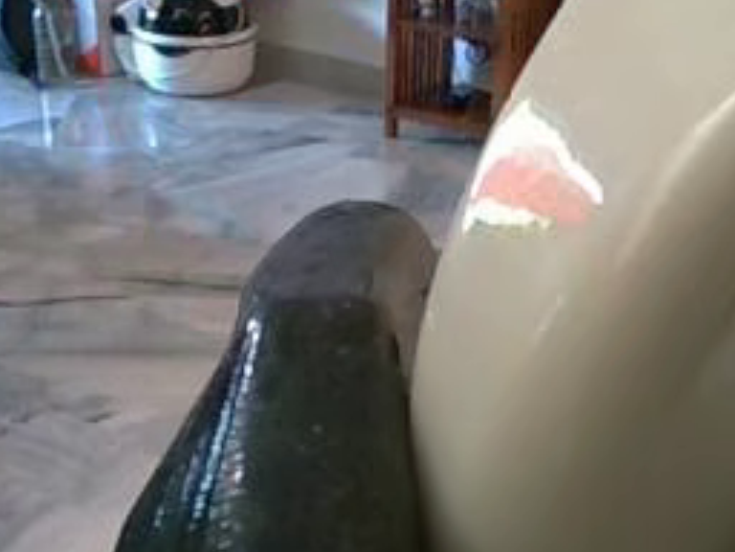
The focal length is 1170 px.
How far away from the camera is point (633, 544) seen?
0.195 feet

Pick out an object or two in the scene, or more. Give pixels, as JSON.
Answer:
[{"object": "white loop handle", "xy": [647, 314]}]

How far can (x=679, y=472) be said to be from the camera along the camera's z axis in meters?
0.058

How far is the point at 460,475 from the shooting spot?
62 millimetres

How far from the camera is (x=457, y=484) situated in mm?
62

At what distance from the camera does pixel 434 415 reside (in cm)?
6.5
